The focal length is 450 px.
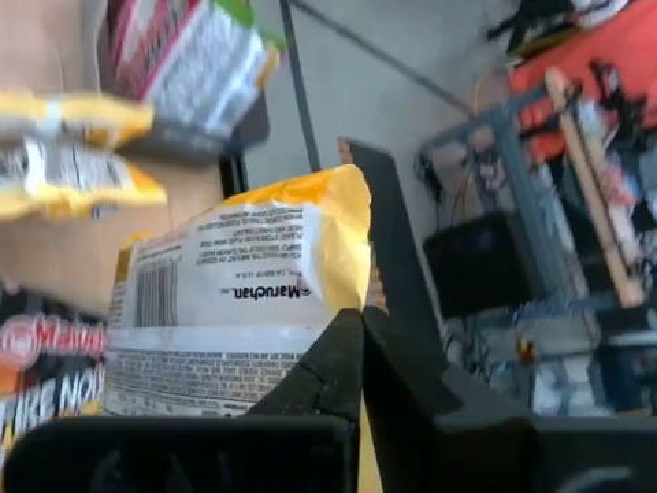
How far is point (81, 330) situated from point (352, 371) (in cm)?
23.3

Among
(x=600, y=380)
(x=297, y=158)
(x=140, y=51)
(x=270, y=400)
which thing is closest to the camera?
(x=270, y=400)

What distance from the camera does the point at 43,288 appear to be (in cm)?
30.4

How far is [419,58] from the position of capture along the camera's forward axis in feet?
10.514

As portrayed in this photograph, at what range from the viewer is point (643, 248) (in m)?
2.270

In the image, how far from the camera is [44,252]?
12.23 inches

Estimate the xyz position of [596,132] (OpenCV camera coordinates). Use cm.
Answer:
(134.9, -57.7, 227.8)

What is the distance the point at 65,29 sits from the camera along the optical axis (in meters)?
0.369

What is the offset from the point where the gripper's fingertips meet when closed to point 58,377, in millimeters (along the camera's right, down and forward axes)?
(-151, 50, 121)

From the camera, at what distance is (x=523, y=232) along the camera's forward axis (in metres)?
2.265

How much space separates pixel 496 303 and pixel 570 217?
61.0 cm

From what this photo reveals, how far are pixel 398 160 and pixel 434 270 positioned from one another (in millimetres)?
654

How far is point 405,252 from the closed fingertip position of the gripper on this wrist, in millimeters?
2248

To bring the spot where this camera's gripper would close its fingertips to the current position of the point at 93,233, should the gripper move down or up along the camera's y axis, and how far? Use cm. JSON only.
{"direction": "up", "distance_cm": 3.0}

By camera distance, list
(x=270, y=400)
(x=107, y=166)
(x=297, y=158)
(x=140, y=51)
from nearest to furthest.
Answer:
(x=270, y=400) < (x=107, y=166) < (x=140, y=51) < (x=297, y=158)

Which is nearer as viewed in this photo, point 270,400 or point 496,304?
point 270,400

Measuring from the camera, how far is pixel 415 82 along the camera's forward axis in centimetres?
305.6

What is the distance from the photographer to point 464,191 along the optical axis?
2.848m

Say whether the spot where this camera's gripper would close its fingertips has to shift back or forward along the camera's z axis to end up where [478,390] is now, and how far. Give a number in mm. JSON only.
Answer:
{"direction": "back", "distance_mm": 44}

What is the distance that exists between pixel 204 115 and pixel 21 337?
22.9 centimetres

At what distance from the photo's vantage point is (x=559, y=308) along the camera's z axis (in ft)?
7.309

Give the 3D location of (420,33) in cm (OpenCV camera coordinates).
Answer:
(69.2, -159.9, 335.8)

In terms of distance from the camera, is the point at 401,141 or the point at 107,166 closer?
the point at 107,166

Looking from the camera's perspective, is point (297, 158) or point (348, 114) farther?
point (348, 114)

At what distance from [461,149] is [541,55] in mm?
1507

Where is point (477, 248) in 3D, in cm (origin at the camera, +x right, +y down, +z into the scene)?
(76.4, 1.1, 231.7)

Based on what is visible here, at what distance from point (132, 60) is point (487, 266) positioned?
2174 mm
